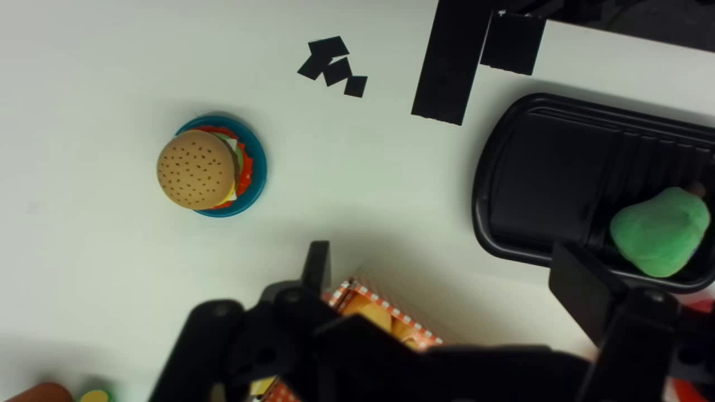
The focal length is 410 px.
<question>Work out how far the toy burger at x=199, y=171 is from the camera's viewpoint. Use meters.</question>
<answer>Around 0.347 m</answer>
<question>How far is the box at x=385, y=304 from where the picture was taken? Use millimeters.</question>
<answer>Around 331 mm</answer>
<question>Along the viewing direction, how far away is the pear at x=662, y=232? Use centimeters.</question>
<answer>Around 35.6 cm</answer>
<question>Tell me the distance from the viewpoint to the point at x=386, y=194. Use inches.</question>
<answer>Around 16.4 in</answer>
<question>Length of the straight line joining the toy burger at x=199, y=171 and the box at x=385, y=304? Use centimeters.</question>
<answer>Around 19.2 cm</answer>
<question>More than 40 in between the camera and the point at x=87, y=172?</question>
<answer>No</answer>
